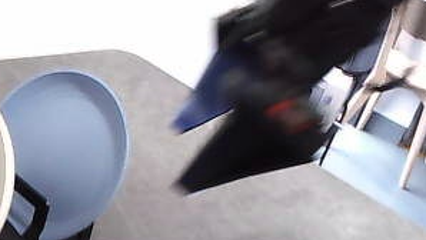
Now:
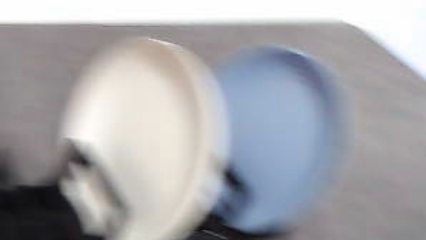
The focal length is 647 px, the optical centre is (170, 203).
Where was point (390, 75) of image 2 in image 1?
[161, 88]
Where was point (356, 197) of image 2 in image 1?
[149, 198]
